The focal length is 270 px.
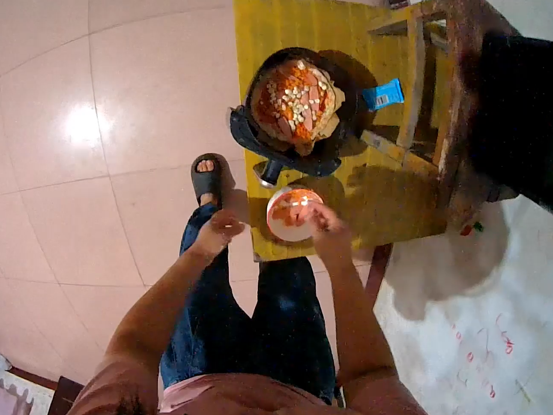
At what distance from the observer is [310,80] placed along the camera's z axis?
1.600ft

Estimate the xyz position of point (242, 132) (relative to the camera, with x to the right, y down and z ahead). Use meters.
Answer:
(-0.056, -0.126, 0.429)

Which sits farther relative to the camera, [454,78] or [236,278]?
[236,278]

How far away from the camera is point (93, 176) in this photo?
2.966 feet

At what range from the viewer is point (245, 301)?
0.668 m

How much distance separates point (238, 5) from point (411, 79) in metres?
0.364

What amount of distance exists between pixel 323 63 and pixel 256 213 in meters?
0.378

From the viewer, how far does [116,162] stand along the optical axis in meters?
0.893

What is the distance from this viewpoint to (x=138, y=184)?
94.1cm

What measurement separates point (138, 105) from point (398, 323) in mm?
1387

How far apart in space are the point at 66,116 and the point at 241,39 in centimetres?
82.7

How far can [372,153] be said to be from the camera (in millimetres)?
614

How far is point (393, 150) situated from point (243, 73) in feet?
1.077

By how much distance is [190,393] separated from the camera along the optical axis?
1.250ft

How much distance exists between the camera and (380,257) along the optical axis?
1.185 metres

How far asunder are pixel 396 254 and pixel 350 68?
82.3cm

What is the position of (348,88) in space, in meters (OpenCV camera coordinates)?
(0.157, -0.252, 0.510)

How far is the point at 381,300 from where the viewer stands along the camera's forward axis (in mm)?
1175

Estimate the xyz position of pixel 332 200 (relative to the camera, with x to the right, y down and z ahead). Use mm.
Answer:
(143, -17, 660)
